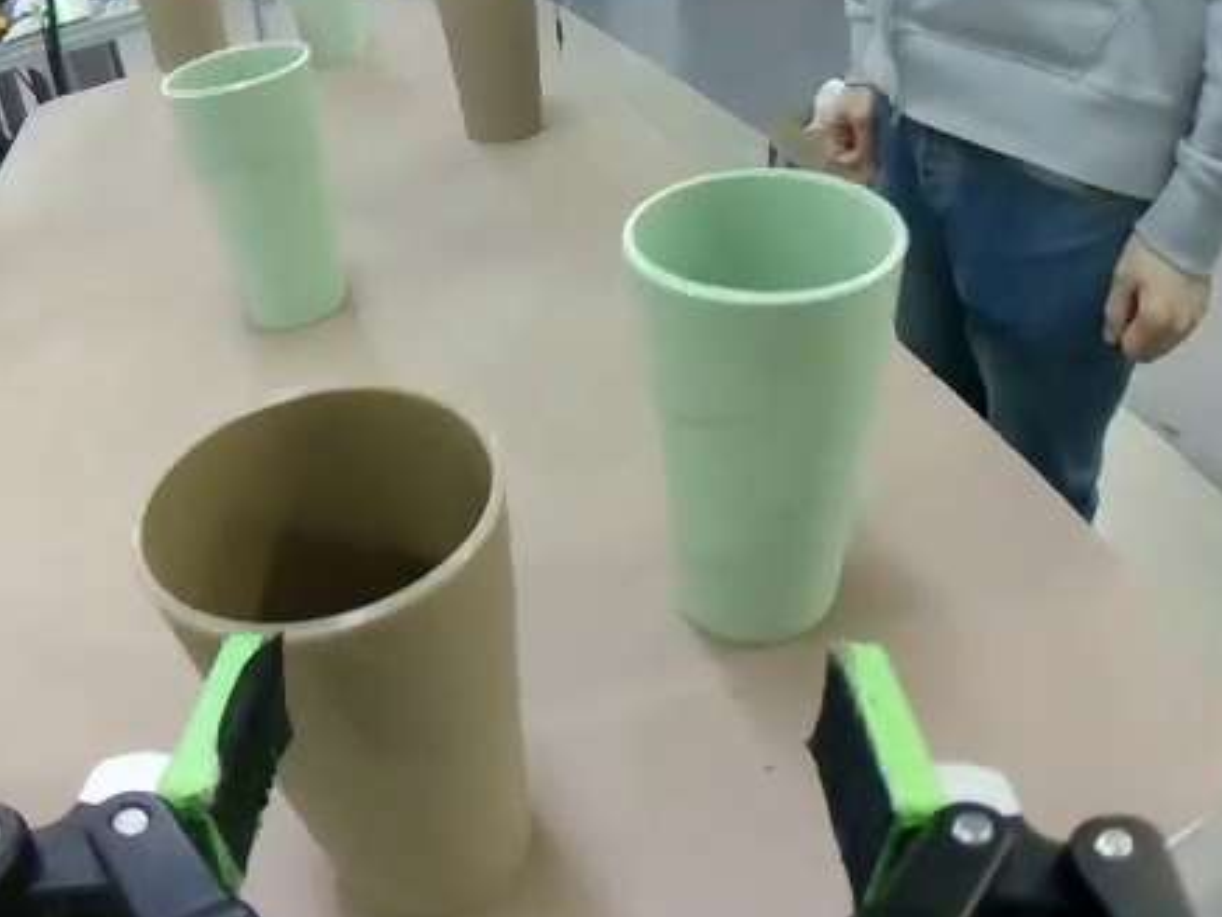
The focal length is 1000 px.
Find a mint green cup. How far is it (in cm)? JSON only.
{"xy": [241, 102], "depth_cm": 51.7}
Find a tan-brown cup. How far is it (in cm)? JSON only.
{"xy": [334, 521], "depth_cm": 27.8}
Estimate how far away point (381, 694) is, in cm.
20.6
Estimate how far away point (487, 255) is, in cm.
65.3
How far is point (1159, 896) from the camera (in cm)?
6.9
